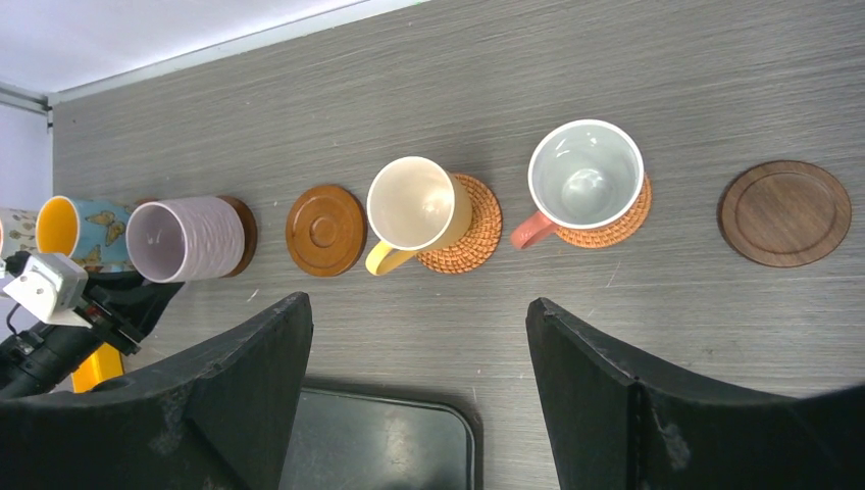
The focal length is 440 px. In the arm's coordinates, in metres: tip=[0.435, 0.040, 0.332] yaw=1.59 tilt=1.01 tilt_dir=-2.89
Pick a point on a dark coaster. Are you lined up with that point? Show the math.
Dark coaster: at (784, 211)
Where the gripper would land if lowered straight down: (534, 295)
Gap right in the picture ≈ 0.212 m
Gap up in the picture ≈ 0.069 m
Picture right, in the arm's axes = (cos(yaw), sin(yaw)) = (cos(1.59), sin(1.59)) = (-0.019, 1.000)
Picture up, in the arm's axes = (-sin(yaw), cos(yaw)) = (-1.000, -0.019)
Move = gap right × picture right + gap up × picture up = 0.212 × (-0.019, 1.000) + 0.069 × (-1.000, -0.019) = (-0.073, 0.211) m
Goal = tip + move = (0.435, 0.040) + (-0.073, 0.211) = (0.362, 0.251) m
Distance to move = √((-0.073)² + 0.211²) = 0.223 m
Lined up (within 0.02 m)? 0.223 ≥ 0.02, so no
